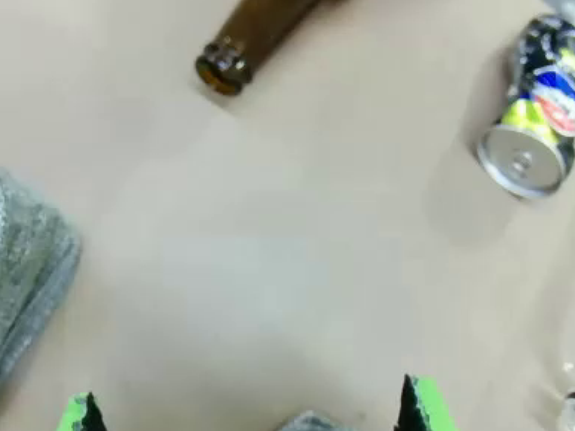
Camera-to-pixel 401,86 range? In inches, please.

around 11.3 inches

Estimate the camera's range to pixel 546,182. In inches, please.

around 10.3 inches

Give me the range from the camera to pixel 418,272. In inches, please.

around 10.2 inches

Distance, pixel 199,256 to pixel 308,112? In inches, please.

around 3.7 inches

I'm wondering how far pixel 546,182 is from pixel 418,272. In inches, please.

around 3.3 inches

Estimate the camera's range to pixel 532,164. In inches, please.

around 10.2 inches

Let me know the depth of pixel 308,112. In inches, please.

around 11.0 inches

Please tell me the depth of pixel 199,130 as seen from the camera. In inches, please.

around 10.7 inches

